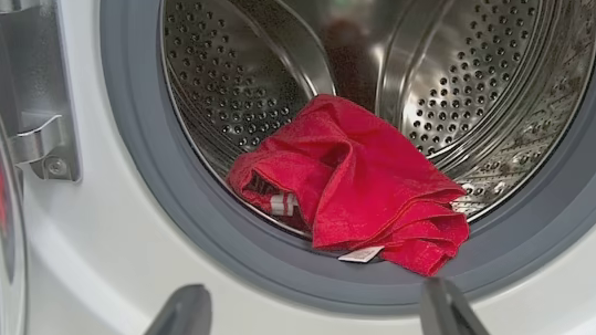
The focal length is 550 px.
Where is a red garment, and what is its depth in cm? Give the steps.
Pixel: (373, 194)
Opposite edges: (275, 132), (453, 255)
Apparent size = √((453 − 275)² + (255 − 132)²) = 216 px
Physical size ≈ 17.8 cm
Distance = focal length × physical size ÷ apparent size = 550 × 17.8 ÷ 216 = 45.3 cm
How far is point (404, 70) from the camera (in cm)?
66.1
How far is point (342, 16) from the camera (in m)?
0.619
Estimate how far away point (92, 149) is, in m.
0.319
